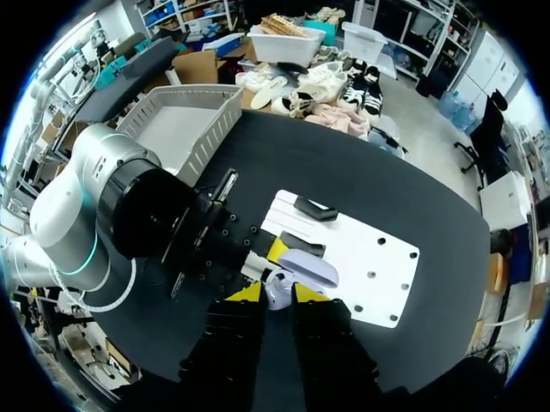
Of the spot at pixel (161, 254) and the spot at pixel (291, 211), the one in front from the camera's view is the spot at pixel (161, 254).
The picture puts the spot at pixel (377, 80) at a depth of 705 millimeters.
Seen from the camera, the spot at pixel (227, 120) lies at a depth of 333 millimeters.
